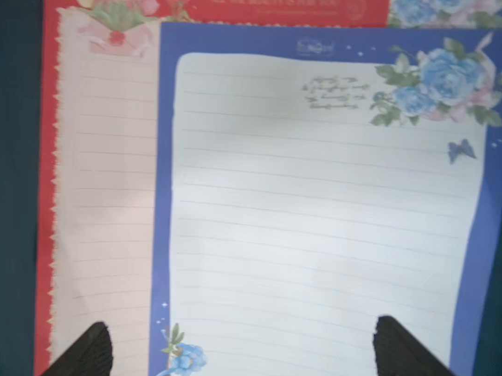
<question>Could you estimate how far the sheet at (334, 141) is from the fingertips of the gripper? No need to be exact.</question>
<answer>10 cm in a straight line.</answer>
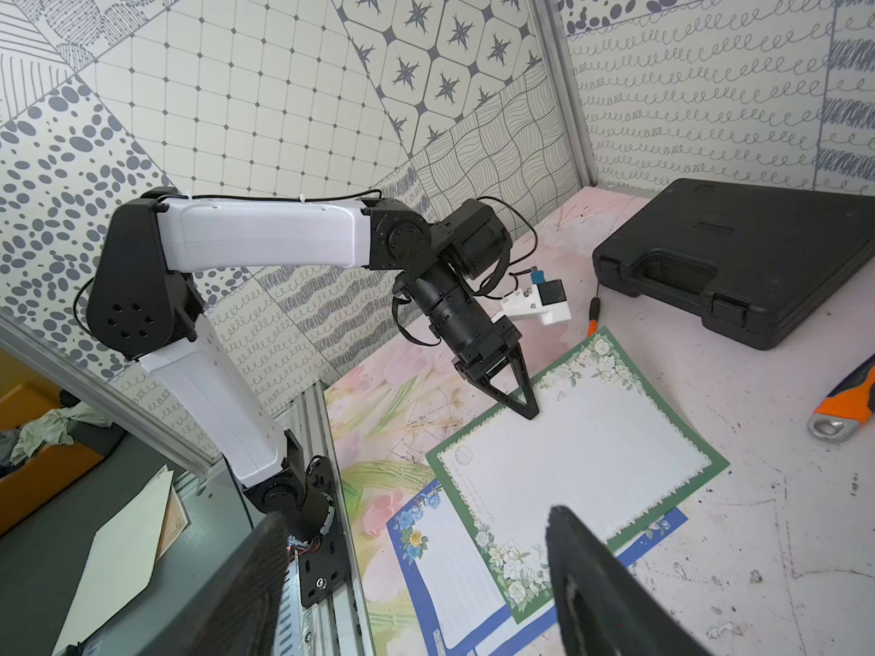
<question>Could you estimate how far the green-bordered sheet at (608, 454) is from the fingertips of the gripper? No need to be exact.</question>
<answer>39 cm in a straight line.</answer>
